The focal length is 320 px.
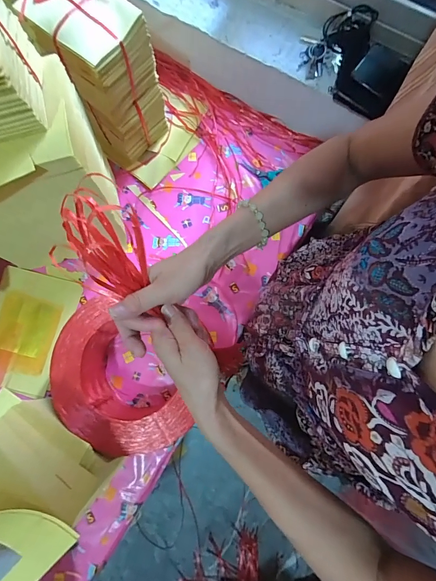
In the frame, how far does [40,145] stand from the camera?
39.5 centimetres

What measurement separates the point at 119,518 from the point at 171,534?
2.769 ft

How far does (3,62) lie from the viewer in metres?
0.32

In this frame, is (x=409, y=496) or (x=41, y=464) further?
(x=41, y=464)

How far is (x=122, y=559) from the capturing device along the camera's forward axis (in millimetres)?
1205

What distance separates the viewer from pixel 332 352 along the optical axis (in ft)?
0.90

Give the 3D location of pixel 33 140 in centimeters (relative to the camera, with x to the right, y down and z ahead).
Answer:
(-23.4, -19.1, 39.6)

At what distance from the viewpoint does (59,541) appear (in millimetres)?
369

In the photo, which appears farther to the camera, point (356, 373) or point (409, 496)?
point (356, 373)

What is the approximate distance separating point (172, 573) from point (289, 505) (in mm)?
1267

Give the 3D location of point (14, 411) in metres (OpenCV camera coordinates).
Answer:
(-0.288, 0.170, 0.455)

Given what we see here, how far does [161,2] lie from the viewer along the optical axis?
0.63 metres

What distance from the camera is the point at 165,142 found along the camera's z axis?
0.70 meters

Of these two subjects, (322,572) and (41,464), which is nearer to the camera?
(322,572)

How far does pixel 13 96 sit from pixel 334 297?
399 millimetres

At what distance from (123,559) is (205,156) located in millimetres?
1410

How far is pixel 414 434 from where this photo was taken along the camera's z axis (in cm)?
19.1

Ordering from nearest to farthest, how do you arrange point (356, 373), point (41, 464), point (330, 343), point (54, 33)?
point (356, 373)
point (330, 343)
point (41, 464)
point (54, 33)

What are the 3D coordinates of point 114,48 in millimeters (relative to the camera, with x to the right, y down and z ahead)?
(-159, -371, 476)

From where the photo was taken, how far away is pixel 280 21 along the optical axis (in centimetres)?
59.7

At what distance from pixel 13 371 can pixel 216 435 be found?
51.5 cm

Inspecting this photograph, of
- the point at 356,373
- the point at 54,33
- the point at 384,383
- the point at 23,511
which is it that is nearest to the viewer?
the point at 384,383

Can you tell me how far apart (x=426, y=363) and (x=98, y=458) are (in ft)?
1.52
